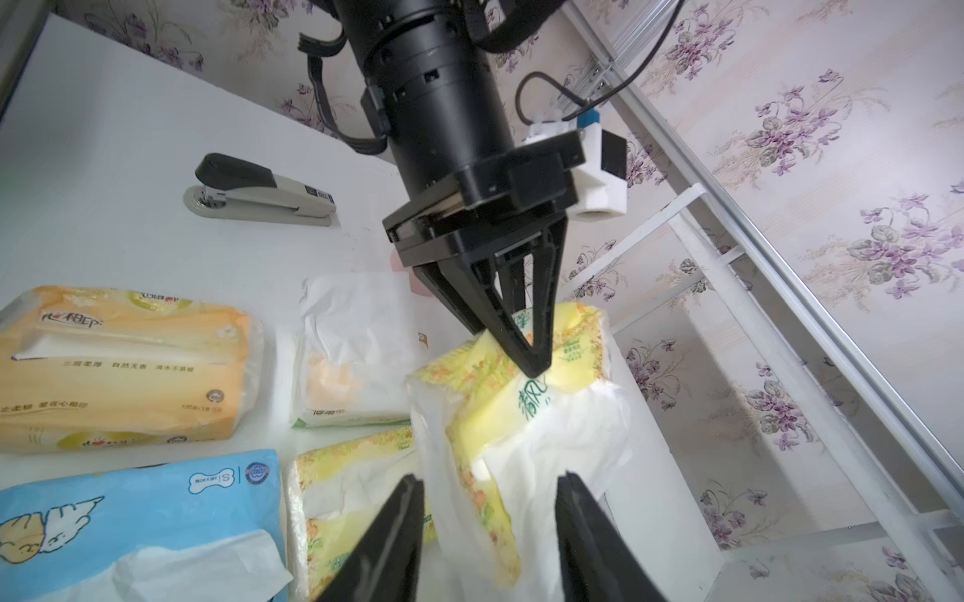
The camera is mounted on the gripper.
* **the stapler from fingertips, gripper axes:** Left 0.254 metres, up 0.019 metres and forward 0.324 metres.
